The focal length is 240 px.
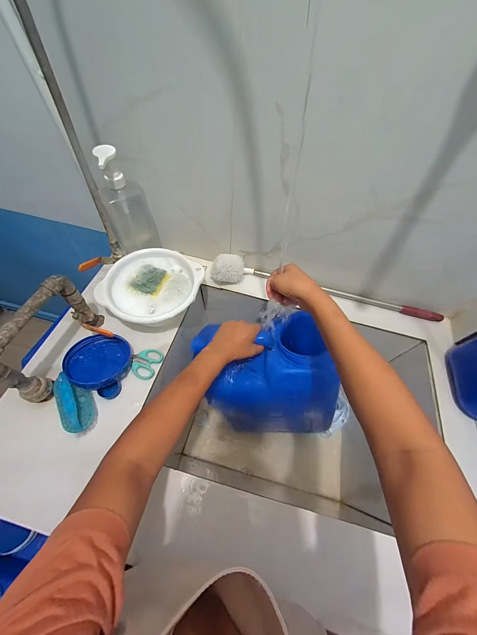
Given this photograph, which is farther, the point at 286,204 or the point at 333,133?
the point at 286,204

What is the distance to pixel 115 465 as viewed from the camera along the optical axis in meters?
0.28

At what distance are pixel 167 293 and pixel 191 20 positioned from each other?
441 mm

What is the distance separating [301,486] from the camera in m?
0.77

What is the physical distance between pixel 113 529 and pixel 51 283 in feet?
1.27

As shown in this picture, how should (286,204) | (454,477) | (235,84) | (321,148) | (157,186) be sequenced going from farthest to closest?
(157,186), (286,204), (321,148), (235,84), (454,477)

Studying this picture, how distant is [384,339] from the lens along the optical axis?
0.76 meters

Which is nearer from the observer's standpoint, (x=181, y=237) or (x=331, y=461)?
(x=181, y=237)

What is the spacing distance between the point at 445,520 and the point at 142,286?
57.5 centimetres

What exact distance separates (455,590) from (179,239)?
0.68 m

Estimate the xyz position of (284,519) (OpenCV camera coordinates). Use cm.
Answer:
(7.7, 34.2, 41.1)

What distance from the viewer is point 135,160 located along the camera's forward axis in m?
0.53

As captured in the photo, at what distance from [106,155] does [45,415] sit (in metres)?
0.49

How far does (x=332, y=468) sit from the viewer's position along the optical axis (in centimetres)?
79.5

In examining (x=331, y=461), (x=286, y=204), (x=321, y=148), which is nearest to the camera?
(x=321, y=148)

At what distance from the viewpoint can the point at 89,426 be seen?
0.45 m

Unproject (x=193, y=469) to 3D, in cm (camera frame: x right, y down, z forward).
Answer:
(-14.4, 48.3, 77.1)

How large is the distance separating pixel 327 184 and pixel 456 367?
18.80 inches

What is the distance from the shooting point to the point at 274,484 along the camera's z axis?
0.76 m

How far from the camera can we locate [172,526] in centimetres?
39.3

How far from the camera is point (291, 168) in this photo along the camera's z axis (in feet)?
1.47

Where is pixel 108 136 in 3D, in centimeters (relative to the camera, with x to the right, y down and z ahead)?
(-26.1, -36.5, 49.0)
